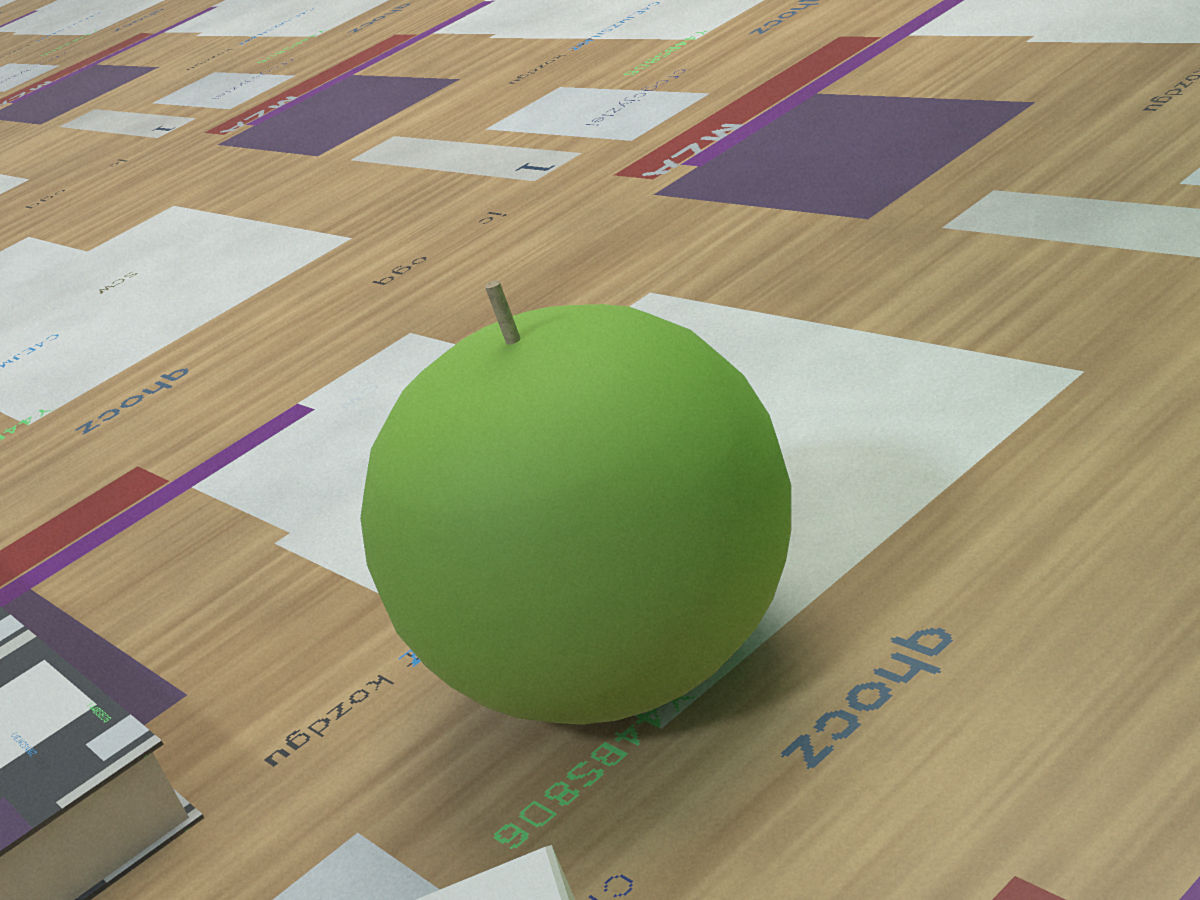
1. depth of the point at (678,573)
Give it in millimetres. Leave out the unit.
252
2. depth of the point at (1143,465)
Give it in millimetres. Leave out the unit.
303
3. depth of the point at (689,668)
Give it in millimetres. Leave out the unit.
264
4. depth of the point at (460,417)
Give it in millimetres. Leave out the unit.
258
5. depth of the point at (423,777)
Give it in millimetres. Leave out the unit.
289
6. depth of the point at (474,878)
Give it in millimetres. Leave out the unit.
204
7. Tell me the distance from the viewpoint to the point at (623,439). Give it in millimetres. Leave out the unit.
251
